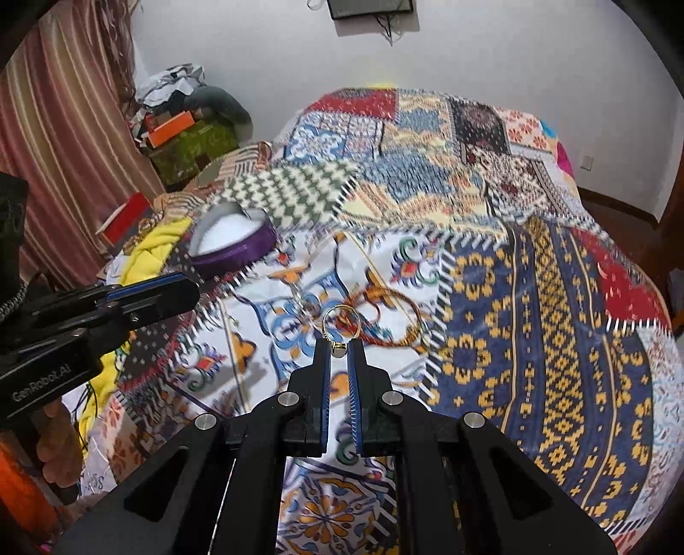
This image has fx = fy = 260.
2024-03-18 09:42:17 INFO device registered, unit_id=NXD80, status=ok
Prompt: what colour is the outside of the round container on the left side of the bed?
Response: it's purple.

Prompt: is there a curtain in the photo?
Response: yes, there's a striped curtain hanging on the left.

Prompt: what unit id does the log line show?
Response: the unit id in the log line is NXD80.

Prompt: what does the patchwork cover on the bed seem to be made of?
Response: it looks like it's made of fabric.

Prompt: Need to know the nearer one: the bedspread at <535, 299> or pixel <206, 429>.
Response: pixel <206, 429>

